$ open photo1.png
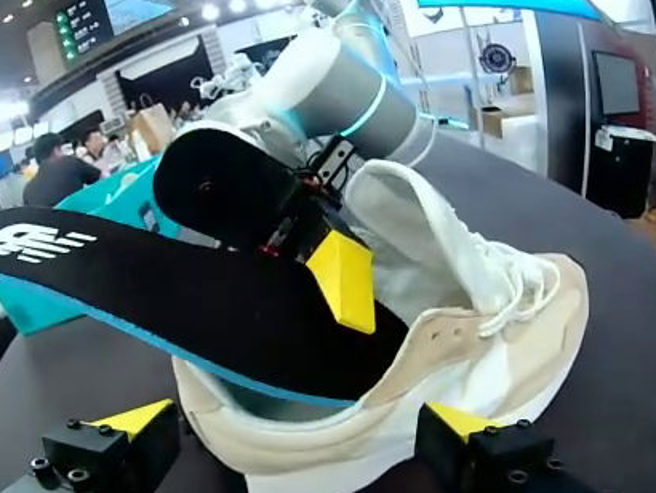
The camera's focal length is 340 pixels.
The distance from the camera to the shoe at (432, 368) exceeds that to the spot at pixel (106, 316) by 0.052 metres.
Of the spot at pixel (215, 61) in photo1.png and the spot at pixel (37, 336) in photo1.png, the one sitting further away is the spot at pixel (215, 61) in photo1.png.
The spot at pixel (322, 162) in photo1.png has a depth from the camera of 0.195 metres.
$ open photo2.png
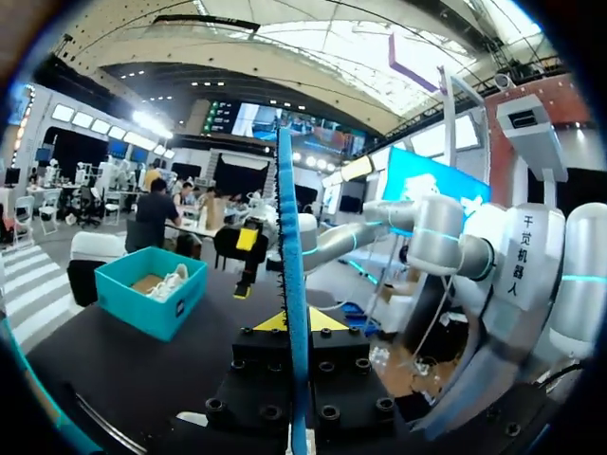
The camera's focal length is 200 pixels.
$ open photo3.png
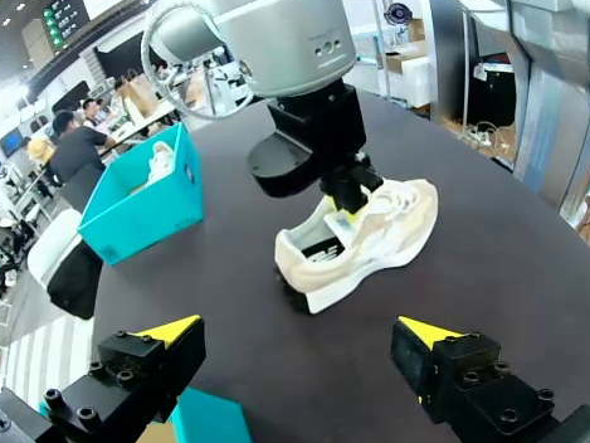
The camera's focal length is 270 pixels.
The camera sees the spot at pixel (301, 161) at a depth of 0.221 metres.
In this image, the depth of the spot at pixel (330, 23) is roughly 0.141 metres.
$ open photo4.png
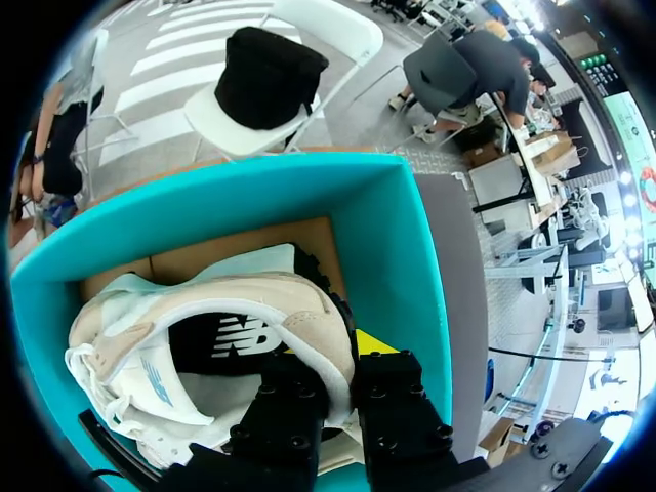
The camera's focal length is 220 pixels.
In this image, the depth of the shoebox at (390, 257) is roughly 0.164 metres.
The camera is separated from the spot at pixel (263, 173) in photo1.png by 0.196 metres.
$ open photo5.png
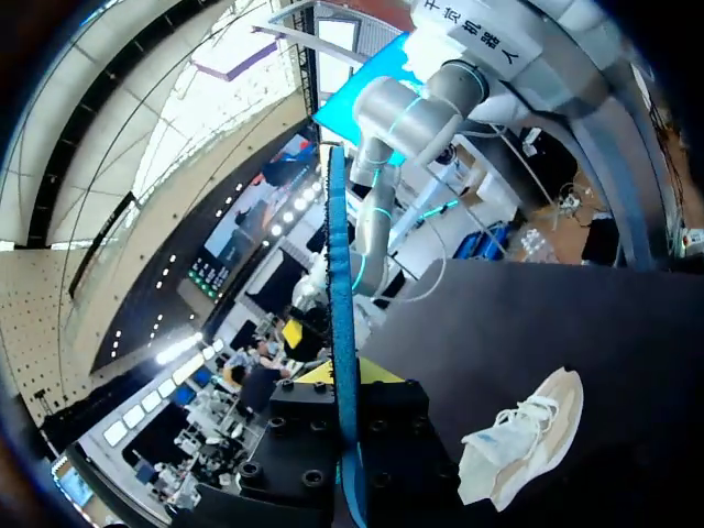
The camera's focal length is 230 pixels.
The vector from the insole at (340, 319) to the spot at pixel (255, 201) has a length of 6.840 metres.
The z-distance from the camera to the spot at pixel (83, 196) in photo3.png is 1.443 metres.
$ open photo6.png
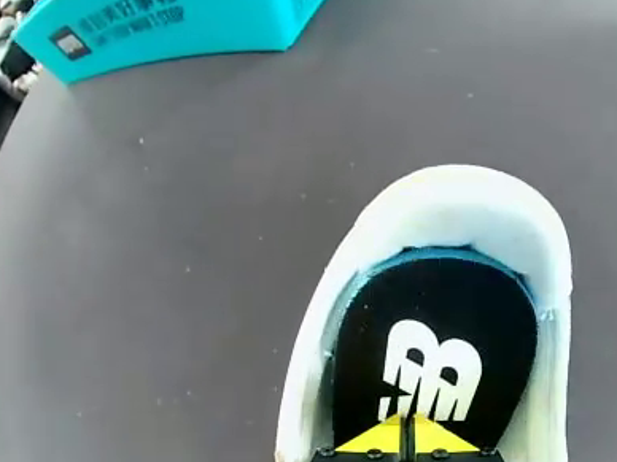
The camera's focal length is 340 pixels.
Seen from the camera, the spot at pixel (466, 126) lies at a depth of 0.185 metres.
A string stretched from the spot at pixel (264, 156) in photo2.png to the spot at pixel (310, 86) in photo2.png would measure 2.894 metres.
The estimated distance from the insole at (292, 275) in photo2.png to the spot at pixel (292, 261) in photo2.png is 0.006 metres.
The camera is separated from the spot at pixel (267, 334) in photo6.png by 0.179 metres.
